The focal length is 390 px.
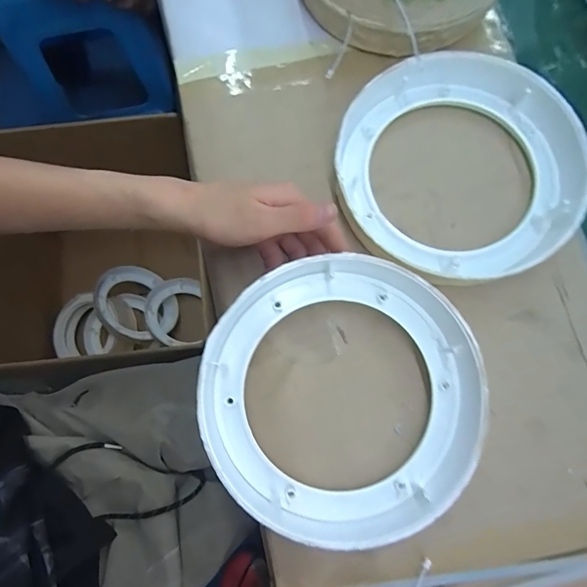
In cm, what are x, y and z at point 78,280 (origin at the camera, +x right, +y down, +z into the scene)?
(-70.6, -3.9, 124.7)

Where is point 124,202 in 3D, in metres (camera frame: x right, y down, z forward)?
(-0.125, -0.065, 0.285)

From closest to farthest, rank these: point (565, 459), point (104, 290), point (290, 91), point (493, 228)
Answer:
point (565, 459) → point (493, 228) → point (290, 91) → point (104, 290)

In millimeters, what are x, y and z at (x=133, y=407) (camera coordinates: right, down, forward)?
(-169, 121, 395)

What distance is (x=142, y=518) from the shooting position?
14.46 inches

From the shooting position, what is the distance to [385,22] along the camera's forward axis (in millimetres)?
384

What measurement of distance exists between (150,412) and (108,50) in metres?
1.288

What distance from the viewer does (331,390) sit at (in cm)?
33.8

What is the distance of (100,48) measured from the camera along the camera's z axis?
4.031 feet

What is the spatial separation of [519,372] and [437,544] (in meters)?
0.160

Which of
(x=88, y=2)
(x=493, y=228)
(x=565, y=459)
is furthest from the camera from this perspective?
(x=88, y=2)

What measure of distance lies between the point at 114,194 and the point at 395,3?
0.297 meters

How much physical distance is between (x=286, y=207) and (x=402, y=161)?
0.164m

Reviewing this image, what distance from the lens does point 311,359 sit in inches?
13.39

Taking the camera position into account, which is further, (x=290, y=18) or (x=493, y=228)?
(x=290, y=18)

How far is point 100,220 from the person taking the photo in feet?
0.987

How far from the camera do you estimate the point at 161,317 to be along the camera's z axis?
3.418 ft

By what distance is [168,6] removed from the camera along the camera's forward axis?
459 mm

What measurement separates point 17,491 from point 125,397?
12.4 cm

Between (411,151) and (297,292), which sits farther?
(411,151)

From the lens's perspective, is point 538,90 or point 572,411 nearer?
point 572,411

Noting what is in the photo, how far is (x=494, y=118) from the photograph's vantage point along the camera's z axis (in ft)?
1.299

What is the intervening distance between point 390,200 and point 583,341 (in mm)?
212
